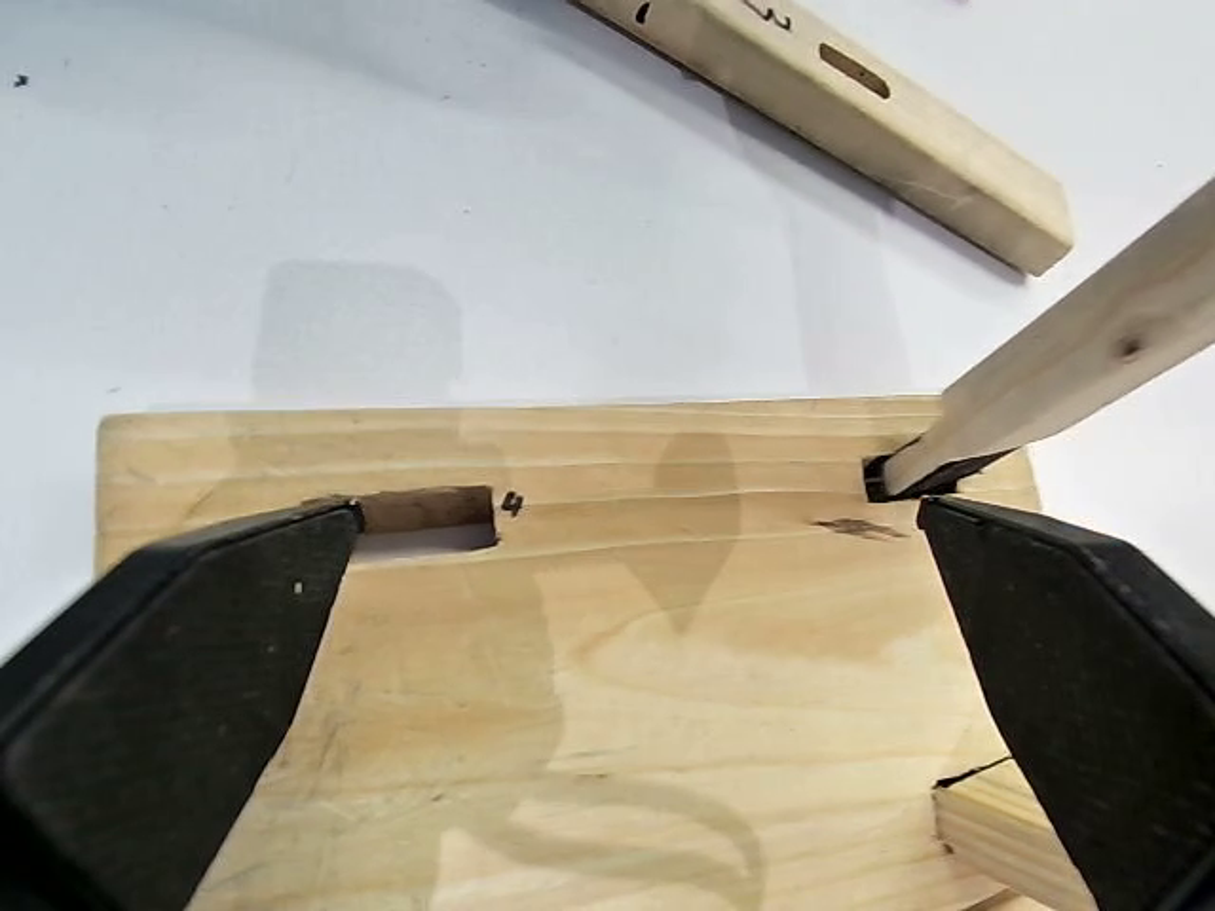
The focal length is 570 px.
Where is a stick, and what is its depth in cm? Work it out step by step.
Pixel: (1141, 317)
Opposite edges: (1038, 319), (1103, 403)
Apparent size = sqrt((1103 - 1038)^2 + (403 - 319)^2) = 106 px
Physical size ≈ 2.1 cm
Depth = focal length * physical size / apparent size = 570 * 2.1 / 106 = 11.3 cm
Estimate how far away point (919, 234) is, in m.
0.234
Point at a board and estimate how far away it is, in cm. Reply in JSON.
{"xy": [693, 693], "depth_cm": 12.2}
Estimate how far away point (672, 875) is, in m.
0.125
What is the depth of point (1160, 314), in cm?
10.1
